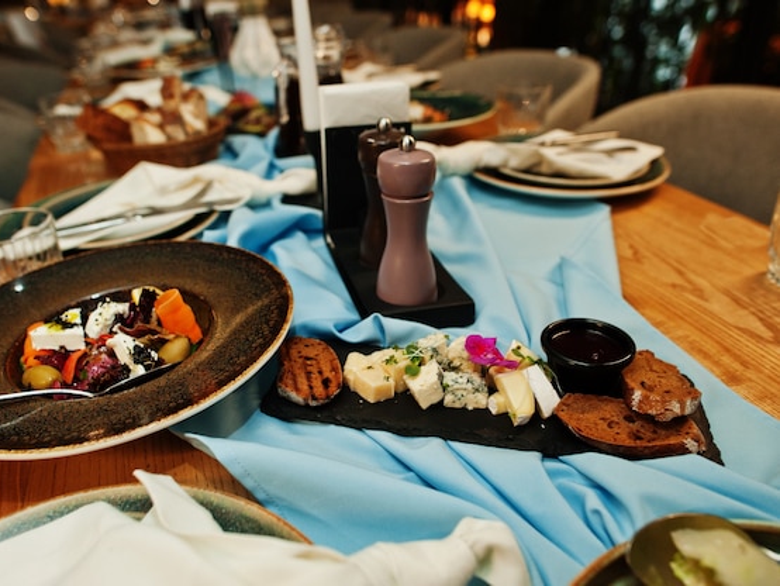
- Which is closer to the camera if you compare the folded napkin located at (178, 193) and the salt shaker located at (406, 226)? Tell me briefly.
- The salt shaker is nearer.
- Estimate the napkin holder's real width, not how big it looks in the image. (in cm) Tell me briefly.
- Close to 12.8 centimeters.
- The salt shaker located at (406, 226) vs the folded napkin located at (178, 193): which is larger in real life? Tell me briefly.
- In real life, the folded napkin.
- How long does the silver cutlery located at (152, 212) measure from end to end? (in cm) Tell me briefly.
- Around 22.7 centimeters, longest side.
